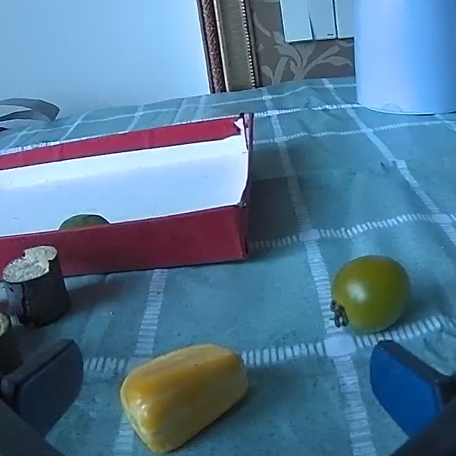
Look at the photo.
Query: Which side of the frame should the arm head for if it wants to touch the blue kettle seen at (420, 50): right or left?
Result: right
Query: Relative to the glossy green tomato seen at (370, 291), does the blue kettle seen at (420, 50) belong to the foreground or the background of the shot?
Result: the background
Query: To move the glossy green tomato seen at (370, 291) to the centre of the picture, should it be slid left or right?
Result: left
